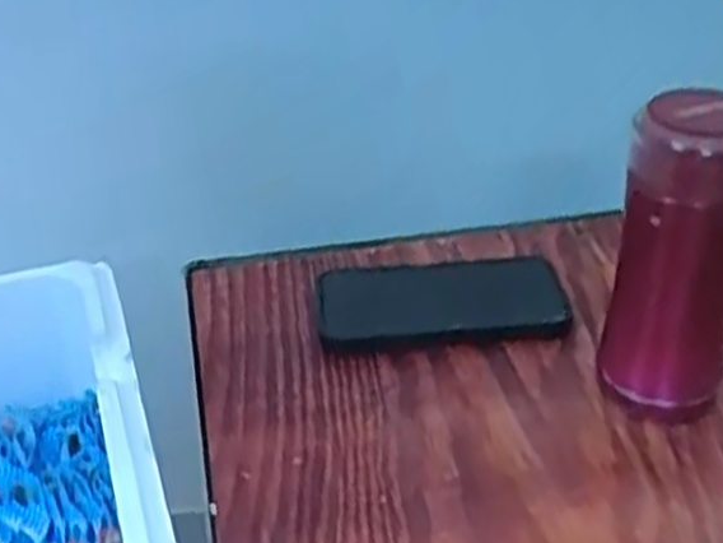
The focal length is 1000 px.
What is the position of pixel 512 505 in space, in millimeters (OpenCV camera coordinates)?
(82, 127, 552)

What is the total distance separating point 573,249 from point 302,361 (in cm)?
22.4

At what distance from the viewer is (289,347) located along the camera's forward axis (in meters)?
0.665

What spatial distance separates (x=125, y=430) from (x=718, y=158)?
36.8 cm

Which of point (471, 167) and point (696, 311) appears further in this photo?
point (471, 167)

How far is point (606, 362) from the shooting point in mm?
608

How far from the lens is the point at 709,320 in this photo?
1.841ft

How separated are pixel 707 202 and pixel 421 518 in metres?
0.222

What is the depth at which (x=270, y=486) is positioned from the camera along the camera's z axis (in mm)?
564

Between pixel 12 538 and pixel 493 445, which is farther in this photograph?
pixel 12 538

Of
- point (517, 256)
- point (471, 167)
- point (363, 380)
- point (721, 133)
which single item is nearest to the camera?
point (721, 133)

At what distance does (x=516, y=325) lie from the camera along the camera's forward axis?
2.220 feet

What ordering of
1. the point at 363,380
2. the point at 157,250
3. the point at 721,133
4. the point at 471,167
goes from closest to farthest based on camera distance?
the point at 721,133
the point at 363,380
the point at 157,250
the point at 471,167

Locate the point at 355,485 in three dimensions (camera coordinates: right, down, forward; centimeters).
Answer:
(-0.3, 12.1, 57.0)

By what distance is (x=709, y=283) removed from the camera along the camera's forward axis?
1.796 feet

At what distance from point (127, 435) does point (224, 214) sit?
295 millimetres

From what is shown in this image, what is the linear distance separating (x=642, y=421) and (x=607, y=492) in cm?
6.5

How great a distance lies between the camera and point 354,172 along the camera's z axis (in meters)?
0.911

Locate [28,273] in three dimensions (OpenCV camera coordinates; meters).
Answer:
(-0.248, 0.001, 0.733)

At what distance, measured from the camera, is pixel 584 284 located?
2.288ft

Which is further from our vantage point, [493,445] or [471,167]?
[471,167]

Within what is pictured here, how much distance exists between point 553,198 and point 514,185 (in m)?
0.056

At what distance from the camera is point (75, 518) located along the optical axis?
68.1cm
